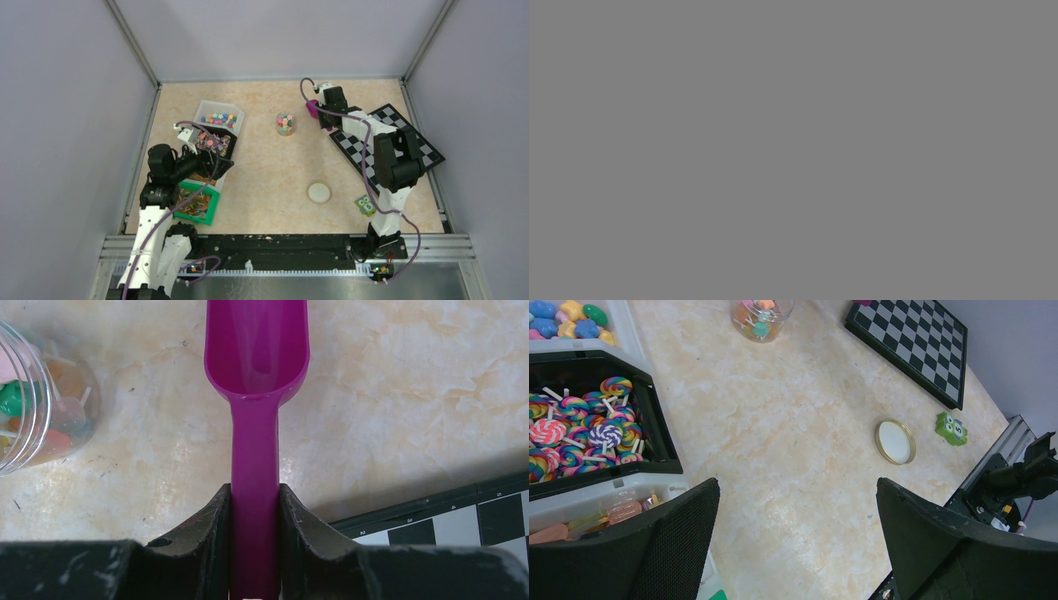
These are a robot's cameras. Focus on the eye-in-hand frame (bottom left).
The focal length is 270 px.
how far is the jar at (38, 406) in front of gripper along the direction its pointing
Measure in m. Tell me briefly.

0.022 m in the pointing direction.

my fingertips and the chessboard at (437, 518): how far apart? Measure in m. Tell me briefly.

Close to 0.141 m.

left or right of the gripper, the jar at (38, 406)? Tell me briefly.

Left, I think.

